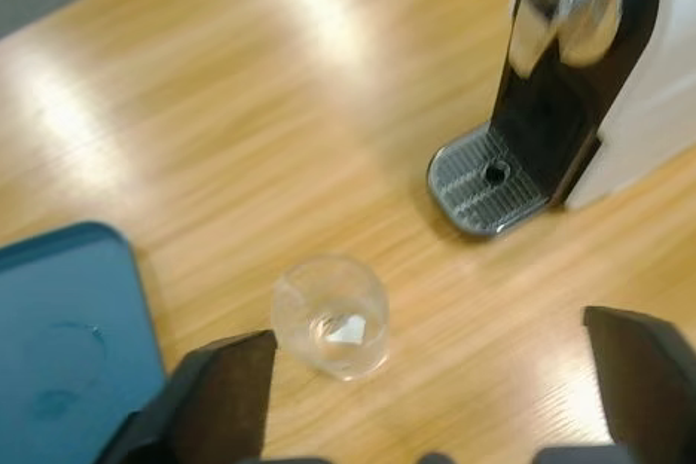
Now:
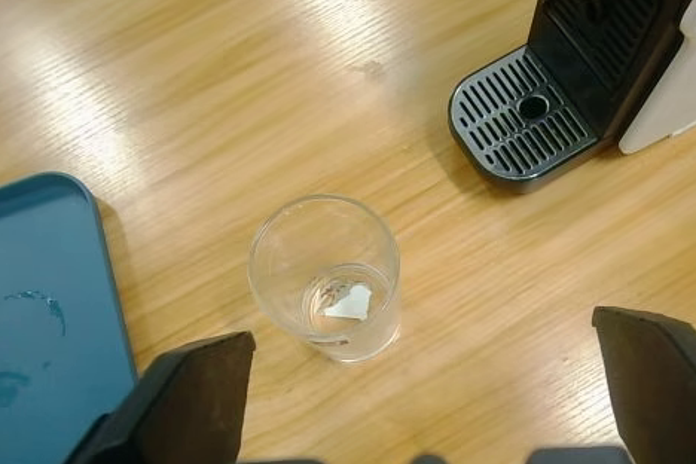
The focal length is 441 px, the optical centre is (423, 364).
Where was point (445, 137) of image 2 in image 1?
[422, 195]
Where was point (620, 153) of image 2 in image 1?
[566, 211]
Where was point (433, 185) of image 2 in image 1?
[414, 234]
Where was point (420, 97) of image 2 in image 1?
[404, 158]
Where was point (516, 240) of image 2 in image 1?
[484, 278]
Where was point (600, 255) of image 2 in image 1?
[552, 290]
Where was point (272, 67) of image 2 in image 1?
[280, 131]
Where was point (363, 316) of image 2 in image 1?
[359, 340]
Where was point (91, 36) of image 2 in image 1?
[120, 98]
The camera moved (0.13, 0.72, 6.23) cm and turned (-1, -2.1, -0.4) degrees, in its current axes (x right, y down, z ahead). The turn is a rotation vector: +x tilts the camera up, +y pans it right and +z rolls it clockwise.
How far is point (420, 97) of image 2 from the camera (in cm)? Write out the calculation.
Match in image 1: (404, 158)
Lens distortion: small
Without the rotation = (404, 158) rotated by (1, 2.1, 0.4) degrees = (422, 149)
Shift in y = 149 - 97 = 52 px
Pixels from centre = 149 - 364 = -215 px
Depth = (focal length × move down - pixels from centre × move ahead) / shift = (441 × 0.72 - (-215) × 6.23) / 52 = (317.52 - (-1339.45)) / 52 = 1656.97 / 52 = 31.9 cm
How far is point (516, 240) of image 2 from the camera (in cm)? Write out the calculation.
Match in image 1: (484, 278)
Lens distortion: small
Without the rotation = (484, 278) rotated by (1, 2.1, 0.4) degrees = (501, 270)
Shift in y = 270 - 240 = 30 px
Pixels from centre = 270 - 364 = -94 px
Depth = (focal length × move down - pixels from centre × move ahead) / shift = (441 × 0.72 - (-94) × 6.23) / 30 = (317.52 - (-585.62)) / 30 = 903.14 / 30 = 30.1 cm
